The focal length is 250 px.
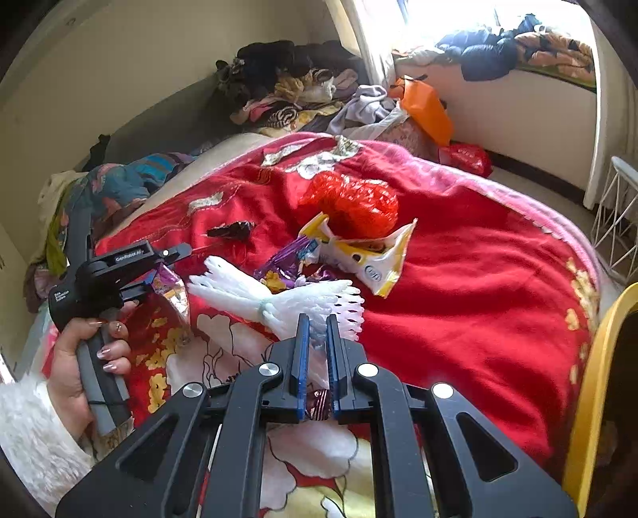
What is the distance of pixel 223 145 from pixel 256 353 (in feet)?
5.163

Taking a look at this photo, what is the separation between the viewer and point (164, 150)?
1579 millimetres

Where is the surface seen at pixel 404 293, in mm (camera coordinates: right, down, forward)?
(67, 24, 181)

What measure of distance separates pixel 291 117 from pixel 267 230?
4.837ft

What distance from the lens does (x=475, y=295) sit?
15.9 centimetres

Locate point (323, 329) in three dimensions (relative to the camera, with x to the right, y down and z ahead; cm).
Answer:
(0.3, 3.9, 13.7)

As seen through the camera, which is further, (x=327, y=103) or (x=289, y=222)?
(x=327, y=103)

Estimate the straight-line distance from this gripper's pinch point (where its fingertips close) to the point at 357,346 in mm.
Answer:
36

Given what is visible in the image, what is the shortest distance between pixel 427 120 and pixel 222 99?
1621 mm

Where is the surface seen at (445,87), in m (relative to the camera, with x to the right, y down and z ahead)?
(0.805, -1.101, 1.086)

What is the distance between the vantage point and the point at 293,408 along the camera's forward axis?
63 millimetres

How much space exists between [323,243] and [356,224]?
0.118 feet

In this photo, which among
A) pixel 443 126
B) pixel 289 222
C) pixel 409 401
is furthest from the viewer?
pixel 443 126

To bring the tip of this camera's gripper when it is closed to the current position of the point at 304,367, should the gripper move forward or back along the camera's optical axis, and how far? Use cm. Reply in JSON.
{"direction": "back", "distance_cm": 4.8}

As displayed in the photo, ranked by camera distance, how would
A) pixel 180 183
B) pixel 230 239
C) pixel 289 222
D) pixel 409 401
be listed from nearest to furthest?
1. pixel 409 401
2. pixel 230 239
3. pixel 289 222
4. pixel 180 183

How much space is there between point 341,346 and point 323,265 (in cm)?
12.6

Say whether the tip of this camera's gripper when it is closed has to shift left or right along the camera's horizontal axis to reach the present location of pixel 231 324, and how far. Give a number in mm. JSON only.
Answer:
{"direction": "left", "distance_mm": 69}

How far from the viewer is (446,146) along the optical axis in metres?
1.234

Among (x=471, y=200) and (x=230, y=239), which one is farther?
(x=230, y=239)

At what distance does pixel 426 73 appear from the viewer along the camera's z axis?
1.127m

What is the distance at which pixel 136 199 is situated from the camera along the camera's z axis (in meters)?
1.011

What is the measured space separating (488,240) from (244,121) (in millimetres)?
1846

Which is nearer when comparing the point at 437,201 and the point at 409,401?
the point at 409,401

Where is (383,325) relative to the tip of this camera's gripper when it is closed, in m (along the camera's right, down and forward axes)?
(0.044, 0.008, 0.031)

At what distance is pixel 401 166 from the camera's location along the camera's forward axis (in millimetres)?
306

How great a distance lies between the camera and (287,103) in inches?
55.80

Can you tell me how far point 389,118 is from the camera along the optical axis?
1.149 metres
